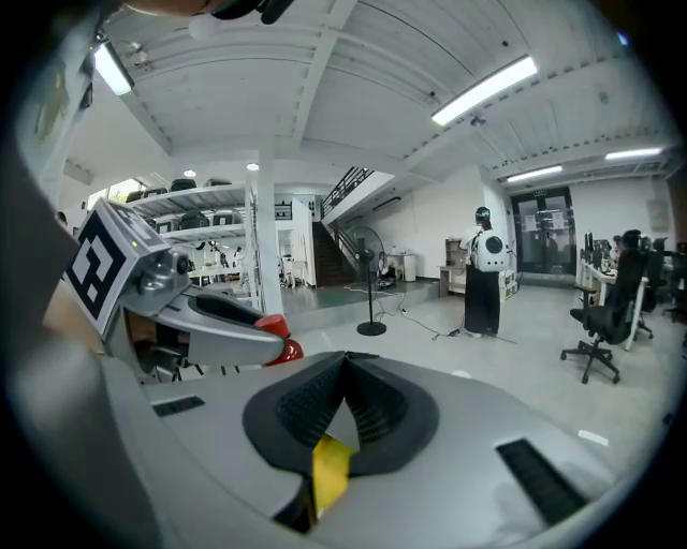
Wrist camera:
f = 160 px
Prompt: Pixel 428,182 to pixel 418,205, how far (centimeters)?
Response: 67 centimetres

Prompt: Pixel 317,167 to pixel 378,218, how far (centimeters)?
Response: 287 centimetres

Prompt: Pixel 396,167 to pixel 482,339, how far (centimeters)?
Response: 313 centimetres

Prompt: Give me the range from the camera to pixel 396,167. Answer in centimeters.
Response: 271 centimetres

Prompt: Tell me how far into the scene pixel 428,182 sits, measured from the camera. Answer in centimeters.
Response: 357 centimetres

